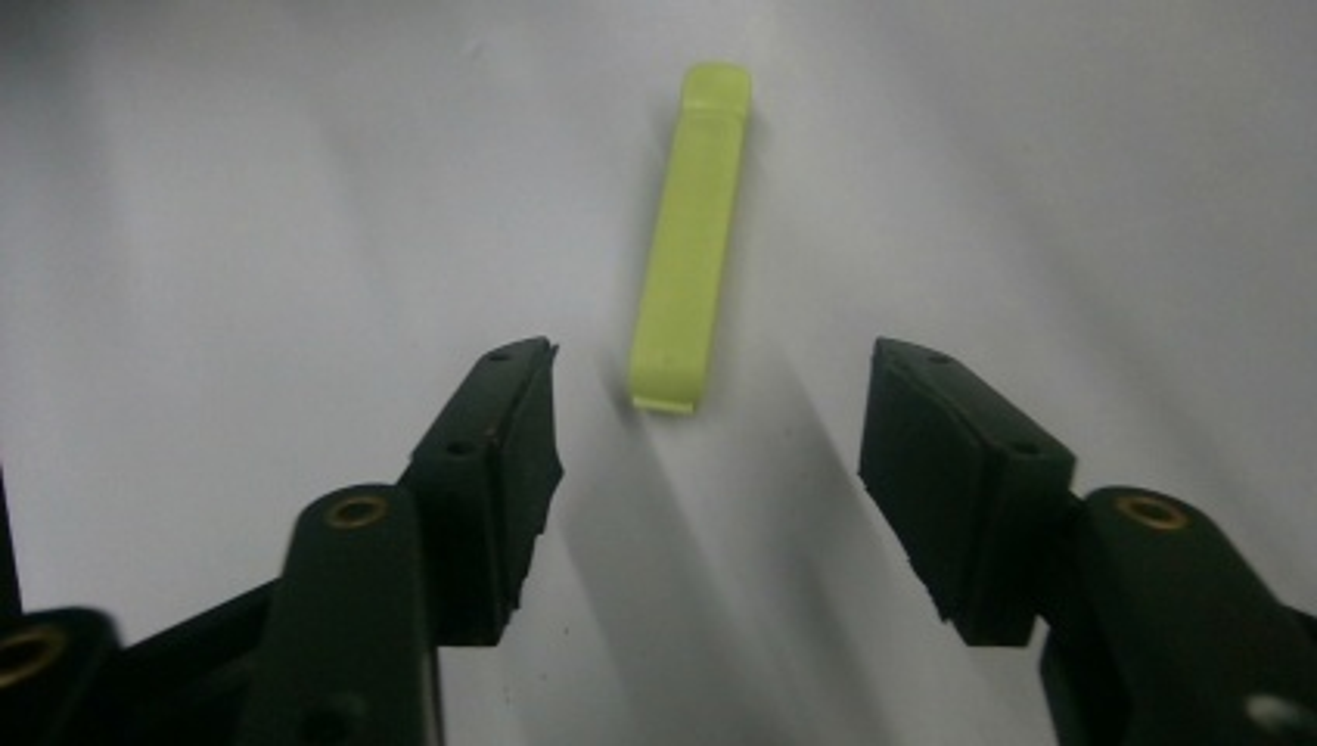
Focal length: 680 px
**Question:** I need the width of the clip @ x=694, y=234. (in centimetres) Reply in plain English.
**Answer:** To fit around the clip @ x=694, y=234, the fingers should spread 1.4 cm.

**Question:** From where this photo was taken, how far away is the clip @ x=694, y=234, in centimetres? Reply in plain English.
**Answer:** The clip @ x=694, y=234 sits 11.8 cm from the camera.

